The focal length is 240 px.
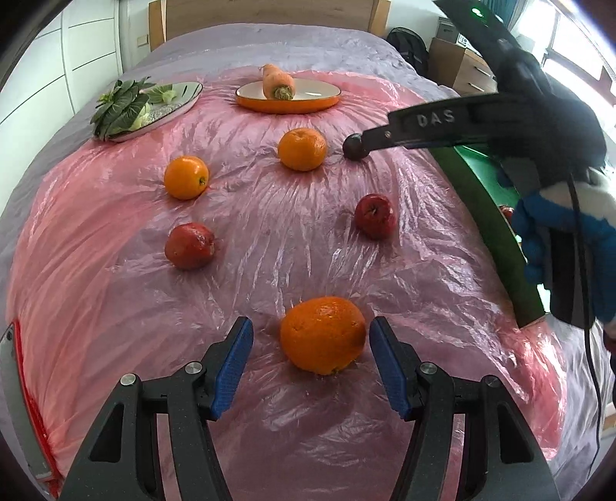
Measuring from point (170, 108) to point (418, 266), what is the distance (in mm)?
446

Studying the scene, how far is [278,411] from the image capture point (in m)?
0.100

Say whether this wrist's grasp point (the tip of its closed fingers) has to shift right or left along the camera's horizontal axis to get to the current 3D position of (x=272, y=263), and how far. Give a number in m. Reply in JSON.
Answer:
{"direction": "left", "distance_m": 0.023}

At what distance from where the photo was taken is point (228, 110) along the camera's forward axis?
275 mm

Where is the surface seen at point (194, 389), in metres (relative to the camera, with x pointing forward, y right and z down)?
(0.065, -0.039, 0.043)

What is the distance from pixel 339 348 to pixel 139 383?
3.49 inches

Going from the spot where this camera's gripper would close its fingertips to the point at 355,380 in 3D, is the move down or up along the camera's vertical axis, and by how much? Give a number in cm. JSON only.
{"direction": "down", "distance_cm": 3.0}

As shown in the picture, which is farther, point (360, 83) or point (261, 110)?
point (360, 83)

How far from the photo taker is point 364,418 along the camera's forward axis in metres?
0.100

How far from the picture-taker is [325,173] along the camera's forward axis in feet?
0.666

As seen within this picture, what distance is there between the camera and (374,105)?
308mm

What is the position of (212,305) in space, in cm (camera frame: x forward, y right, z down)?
(12.7, -5.6, 2.6)

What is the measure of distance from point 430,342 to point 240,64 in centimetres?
69.2

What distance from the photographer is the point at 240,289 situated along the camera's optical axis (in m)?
0.136

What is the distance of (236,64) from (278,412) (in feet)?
2.263

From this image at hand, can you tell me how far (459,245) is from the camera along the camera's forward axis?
168 mm

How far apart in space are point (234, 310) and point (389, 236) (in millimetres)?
117

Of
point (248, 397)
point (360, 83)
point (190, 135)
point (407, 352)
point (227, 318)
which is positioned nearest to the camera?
point (407, 352)

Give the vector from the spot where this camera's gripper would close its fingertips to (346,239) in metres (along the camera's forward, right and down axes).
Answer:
(0.033, 0.026, -0.050)

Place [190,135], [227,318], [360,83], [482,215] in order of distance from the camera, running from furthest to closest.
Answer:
[360,83] > [190,135] > [482,215] > [227,318]

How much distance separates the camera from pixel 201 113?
0.859 ft

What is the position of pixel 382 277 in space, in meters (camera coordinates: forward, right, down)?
(0.146, 0.047, 0.011)

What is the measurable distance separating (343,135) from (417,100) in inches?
10.50

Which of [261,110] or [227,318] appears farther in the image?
[261,110]

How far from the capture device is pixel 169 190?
0.547 ft

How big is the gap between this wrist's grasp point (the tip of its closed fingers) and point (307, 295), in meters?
0.016

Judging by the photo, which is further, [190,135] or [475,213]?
[190,135]
